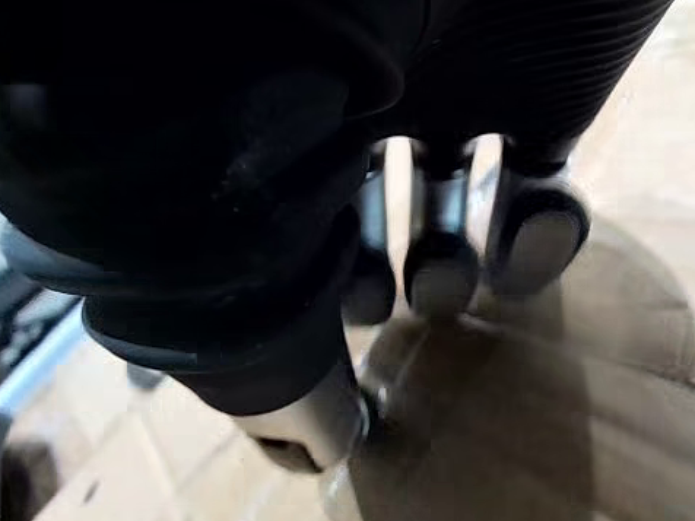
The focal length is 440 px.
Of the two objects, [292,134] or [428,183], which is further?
[428,183]

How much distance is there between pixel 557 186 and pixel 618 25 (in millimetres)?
39

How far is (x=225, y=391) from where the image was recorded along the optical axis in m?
0.068

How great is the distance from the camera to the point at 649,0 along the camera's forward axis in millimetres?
68

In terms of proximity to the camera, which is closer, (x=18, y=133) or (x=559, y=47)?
(x=18, y=133)

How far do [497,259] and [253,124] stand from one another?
75 millimetres

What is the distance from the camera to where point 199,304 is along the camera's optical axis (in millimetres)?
64

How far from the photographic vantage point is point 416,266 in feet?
0.385

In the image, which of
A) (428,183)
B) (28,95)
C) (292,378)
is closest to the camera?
(28,95)

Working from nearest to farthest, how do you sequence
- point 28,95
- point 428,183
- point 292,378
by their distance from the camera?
point 28,95 < point 292,378 < point 428,183

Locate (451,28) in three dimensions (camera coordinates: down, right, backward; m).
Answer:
(-0.034, 0.015, -0.069)

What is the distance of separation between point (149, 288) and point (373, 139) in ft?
0.155

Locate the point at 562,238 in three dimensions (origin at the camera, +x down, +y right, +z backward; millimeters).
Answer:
(-5, 51, -103)

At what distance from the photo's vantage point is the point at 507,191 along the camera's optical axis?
0.108 m

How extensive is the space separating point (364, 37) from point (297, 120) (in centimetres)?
1.3

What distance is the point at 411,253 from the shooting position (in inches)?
4.71

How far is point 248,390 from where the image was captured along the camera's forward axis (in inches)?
2.68

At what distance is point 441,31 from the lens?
0.224 ft

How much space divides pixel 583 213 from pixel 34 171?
0.102 meters

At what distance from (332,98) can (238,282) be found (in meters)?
0.028

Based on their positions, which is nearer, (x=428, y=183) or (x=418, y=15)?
(x=418, y=15)

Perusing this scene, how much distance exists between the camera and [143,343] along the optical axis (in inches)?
2.54

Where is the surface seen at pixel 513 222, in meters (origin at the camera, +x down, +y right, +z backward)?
(-0.009, 0.039, -0.105)
